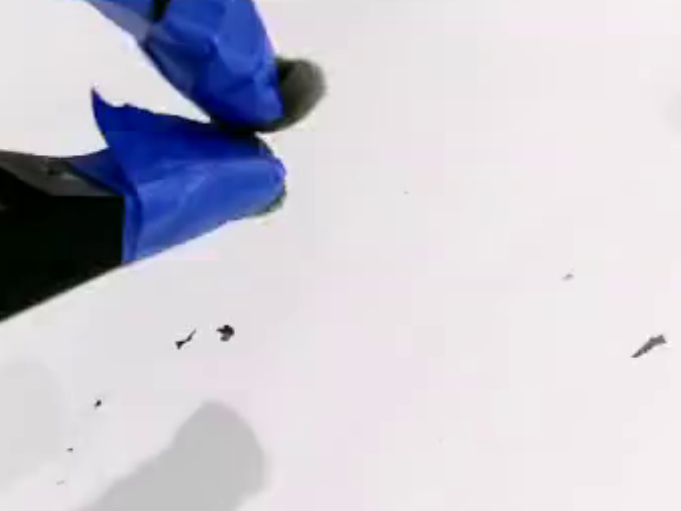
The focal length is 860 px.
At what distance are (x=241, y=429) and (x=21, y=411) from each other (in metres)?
0.04

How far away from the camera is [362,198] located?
17.2 cm

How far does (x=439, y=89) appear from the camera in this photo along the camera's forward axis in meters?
0.20

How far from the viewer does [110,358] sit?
14.8 centimetres

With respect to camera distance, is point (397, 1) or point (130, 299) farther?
point (397, 1)

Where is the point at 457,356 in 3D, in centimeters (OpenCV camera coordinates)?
(2.0, 1.9, 14.8)

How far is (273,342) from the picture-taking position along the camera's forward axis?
0.493 ft

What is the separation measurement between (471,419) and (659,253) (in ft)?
0.18

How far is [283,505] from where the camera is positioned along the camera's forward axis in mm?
132

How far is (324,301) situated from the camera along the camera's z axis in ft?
0.51

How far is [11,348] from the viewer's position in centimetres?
14.9

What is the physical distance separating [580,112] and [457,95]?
28 millimetres

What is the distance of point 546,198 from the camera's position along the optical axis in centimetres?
17.4

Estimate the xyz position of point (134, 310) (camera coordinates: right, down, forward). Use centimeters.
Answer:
(-3.6, 1.0, 15.5)

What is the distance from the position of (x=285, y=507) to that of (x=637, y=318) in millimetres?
70

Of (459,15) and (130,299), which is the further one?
(459,15)

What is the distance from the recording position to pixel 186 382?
0.14 metres

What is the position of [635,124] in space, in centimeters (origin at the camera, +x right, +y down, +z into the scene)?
(6.5, -3.2, 19.0)

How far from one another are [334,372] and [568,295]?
0.149ft

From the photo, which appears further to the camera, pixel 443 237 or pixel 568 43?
pixel 568 43
